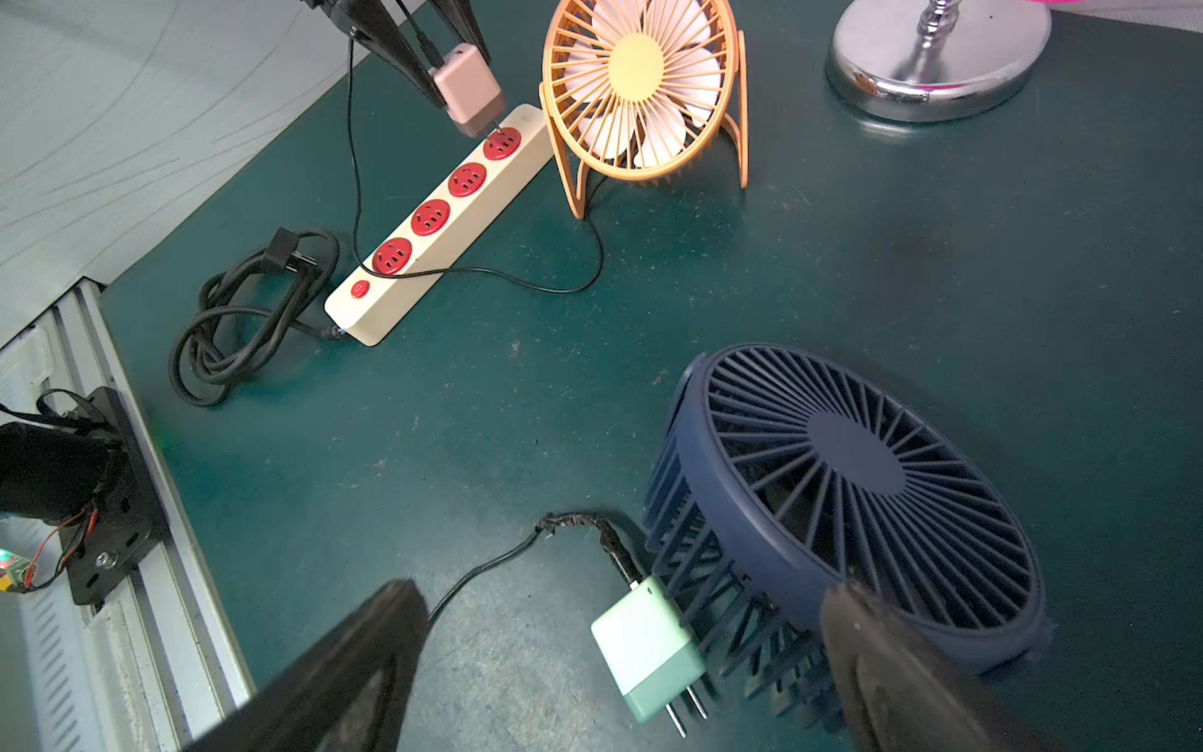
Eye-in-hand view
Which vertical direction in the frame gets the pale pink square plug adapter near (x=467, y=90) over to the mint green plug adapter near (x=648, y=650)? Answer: down
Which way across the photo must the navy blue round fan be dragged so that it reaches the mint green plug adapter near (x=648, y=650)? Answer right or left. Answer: left
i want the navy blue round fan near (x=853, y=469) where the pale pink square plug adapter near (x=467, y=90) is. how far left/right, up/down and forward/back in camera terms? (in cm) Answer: left by 20 cm, then up by 22 cm, then forward by 14 cm
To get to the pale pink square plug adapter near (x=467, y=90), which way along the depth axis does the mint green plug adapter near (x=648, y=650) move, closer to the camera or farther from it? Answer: farther
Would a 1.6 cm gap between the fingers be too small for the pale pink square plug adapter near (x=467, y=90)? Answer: yes
